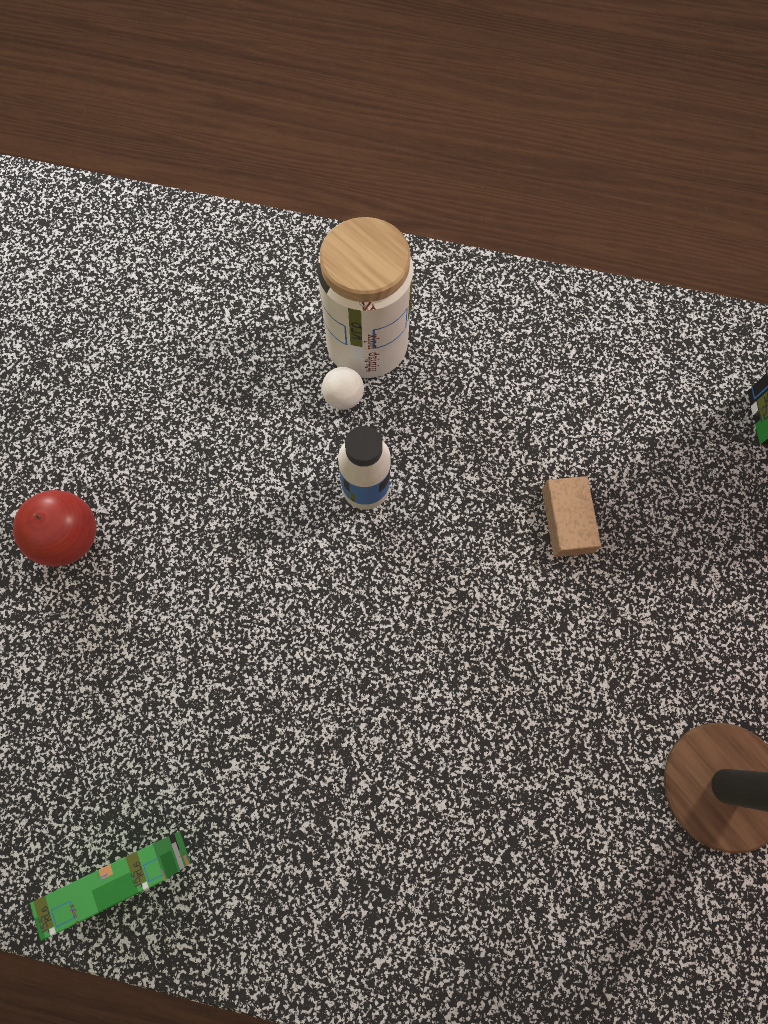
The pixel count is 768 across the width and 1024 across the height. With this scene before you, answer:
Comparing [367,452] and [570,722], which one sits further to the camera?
[570,722]

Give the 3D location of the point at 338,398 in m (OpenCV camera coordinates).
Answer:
(-0.042, -0.105, 0.670)

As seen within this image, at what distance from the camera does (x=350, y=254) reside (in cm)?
58.6

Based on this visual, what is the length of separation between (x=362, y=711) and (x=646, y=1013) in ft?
1.02

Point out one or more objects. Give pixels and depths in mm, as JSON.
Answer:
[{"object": "bottle", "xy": [364, 468], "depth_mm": 588}, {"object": "ball", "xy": [342, 388], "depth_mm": 666}]

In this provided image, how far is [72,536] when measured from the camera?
60.9 cm

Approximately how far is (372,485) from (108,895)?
1.171 ft

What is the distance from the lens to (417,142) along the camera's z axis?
5.399 feet

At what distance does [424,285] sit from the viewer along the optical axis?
2.439 ft

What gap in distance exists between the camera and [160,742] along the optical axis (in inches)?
23.94

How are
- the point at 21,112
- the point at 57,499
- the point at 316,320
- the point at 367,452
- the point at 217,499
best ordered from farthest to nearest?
the point at 21,112 → the point at 316,320 → the point at 217,499 → the point at 57,499 → the point at 367,452

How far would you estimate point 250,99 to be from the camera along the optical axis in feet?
5.51

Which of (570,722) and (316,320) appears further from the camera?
(316,320)

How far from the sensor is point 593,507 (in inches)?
25.46

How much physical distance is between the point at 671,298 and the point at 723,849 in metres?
0.51

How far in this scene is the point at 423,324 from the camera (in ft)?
2.39

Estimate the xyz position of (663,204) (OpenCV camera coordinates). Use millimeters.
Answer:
(615, -677, 1601)

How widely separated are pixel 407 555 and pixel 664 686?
249 millimetres
